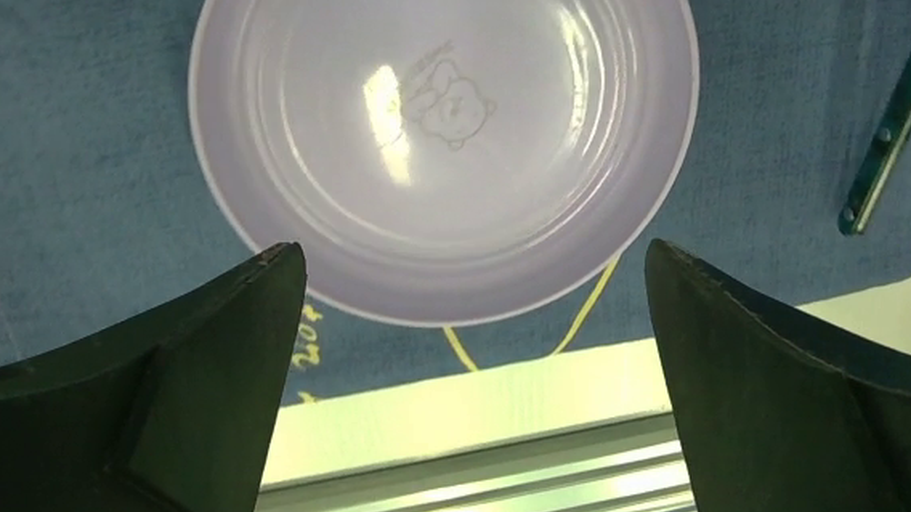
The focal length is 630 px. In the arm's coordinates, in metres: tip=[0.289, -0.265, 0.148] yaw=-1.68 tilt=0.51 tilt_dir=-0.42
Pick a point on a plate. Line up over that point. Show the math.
Plate: at (445, 65)
Spot straight below the gripper: (424, 106)
Error right in the picture ≈ 0.009 m
Error up in the picture ≈ 0.018 m
Picture right, in the arm's axes = (cos(yaw), sin(yaw)) = (cos(-1.68), sin(-1.68)) = (-0.109, -0.994)
Picture up, in the arm's axes = (-sin(yaw), cos(yaw)) = (0.994, -0.109)
Move = error right × picture right + error up × picture up = 0.009 × (-0.109, -0.994) + 0.018 × (0.994, -0.109) = (0.017, -0.011) m
Goal = tip + move = (0.289, -0.265) + (0.017, -0.011) = (0.306, -0.276) m
Length of the move = √(0.017² + (-0.011)²) = 0.02025 m
Lined up before moving (within 0.02 m)? 0.02025 ≥ 0.02, so no
